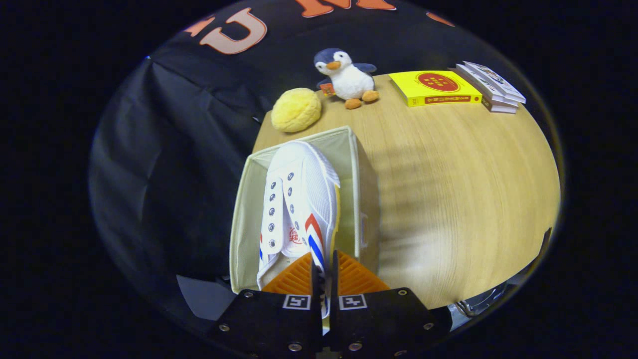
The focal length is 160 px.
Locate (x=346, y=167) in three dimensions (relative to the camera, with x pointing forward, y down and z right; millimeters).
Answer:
(282, -37, 40)

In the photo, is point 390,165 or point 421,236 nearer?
point 421,236

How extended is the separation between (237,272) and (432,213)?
14.15 inches

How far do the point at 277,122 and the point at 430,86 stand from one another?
458 mm

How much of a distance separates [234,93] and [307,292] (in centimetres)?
100.0

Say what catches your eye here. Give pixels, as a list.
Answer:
- open storage box [363,200]

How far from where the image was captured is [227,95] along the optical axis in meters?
0.642

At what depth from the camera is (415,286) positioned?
20.6 cm

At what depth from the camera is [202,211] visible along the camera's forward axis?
686mm

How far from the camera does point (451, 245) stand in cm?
20.8

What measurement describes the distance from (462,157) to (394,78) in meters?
0.333

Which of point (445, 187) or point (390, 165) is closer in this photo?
point (445, 187)

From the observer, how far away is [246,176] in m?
0.262

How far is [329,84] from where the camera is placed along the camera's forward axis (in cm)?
38.6

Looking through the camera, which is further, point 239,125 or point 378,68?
point 239,125

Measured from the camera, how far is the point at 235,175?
90.0cm

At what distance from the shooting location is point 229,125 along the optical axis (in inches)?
29.67

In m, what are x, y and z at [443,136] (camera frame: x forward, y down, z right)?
(0.280, -0.128, 0.270)
